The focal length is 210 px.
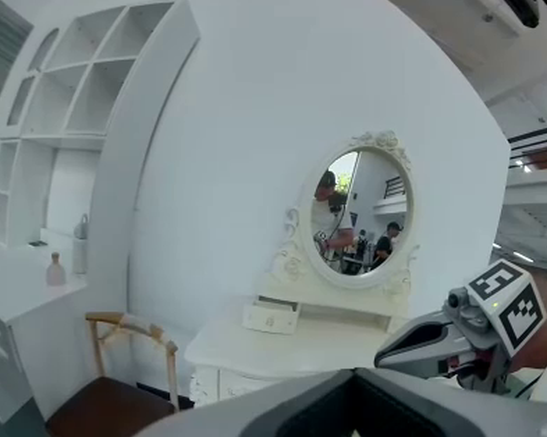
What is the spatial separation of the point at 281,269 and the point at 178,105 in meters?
0.915

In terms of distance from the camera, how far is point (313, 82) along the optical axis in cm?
98.2

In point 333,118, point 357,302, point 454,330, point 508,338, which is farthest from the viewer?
point 333,118

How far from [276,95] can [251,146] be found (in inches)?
10.83

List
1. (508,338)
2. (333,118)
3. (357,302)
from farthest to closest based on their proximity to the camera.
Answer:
(333,118), (357,302), (508,338)

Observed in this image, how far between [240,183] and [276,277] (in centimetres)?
44.2

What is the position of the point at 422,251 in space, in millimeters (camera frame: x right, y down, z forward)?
(765, 142, 903)

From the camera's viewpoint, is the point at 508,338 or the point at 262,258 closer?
the point at 508,338

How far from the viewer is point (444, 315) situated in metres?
0.167

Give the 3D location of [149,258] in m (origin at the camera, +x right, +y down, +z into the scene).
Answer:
(-0.602, 0.161, 1.007)

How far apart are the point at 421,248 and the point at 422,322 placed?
932 mm

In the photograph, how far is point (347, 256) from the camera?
95.0cm

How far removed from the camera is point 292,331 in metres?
0.661

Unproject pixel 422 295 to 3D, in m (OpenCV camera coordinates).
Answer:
(0.793, 0.398, 0.885)

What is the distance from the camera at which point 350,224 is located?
0.971m

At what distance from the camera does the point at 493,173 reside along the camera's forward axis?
2.973 ft

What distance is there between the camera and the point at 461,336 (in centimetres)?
13.1

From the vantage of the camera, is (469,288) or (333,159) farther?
(333,159)

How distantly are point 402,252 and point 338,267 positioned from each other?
1.136 ft

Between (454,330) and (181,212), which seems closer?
(454,330)

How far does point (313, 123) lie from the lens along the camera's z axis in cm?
97.1

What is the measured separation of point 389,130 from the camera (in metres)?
0.948

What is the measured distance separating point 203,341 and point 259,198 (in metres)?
0.619
